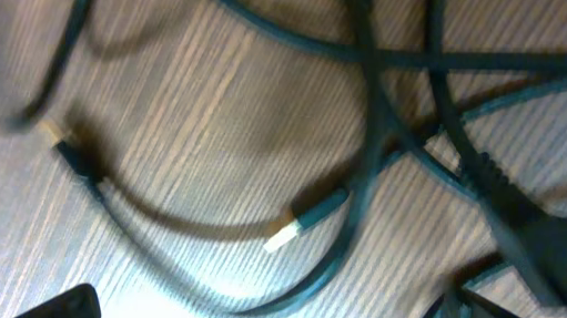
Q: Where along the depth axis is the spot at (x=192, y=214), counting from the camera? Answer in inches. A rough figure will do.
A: 6
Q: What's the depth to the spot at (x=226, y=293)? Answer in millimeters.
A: 146
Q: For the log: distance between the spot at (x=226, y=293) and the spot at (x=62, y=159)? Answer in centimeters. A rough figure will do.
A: 9
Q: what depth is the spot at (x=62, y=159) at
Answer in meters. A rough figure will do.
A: 0.15
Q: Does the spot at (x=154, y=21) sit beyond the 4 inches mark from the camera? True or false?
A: true
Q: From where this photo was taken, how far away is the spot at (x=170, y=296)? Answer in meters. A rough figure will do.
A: 0.15
